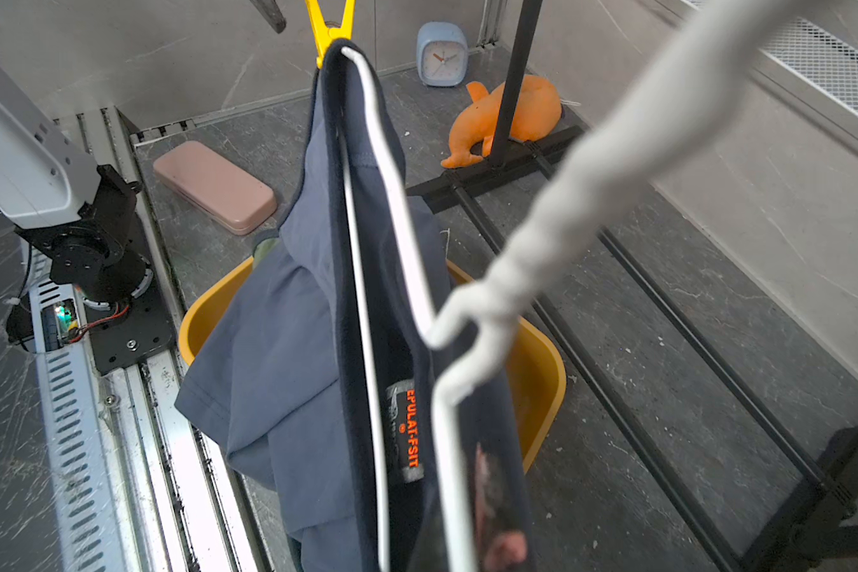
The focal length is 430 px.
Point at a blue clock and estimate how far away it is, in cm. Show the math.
Pixel: (439, 39)
Edges: (416, 54), (467, 54)
Size in the image = 467 - 416 = 51 px
Actual size ≈ 9.1 cm
Distance from the camera = focal length × actual size / size in the image = 430 × 9.1 / 51 = 76.7 cm
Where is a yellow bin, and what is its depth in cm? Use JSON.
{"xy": [532, 348], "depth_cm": 47.8}
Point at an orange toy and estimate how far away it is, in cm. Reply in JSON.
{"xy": [537, 115], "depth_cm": 70.2}
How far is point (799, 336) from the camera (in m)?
0.61
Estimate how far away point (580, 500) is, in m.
0.45
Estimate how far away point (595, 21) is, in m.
0.76
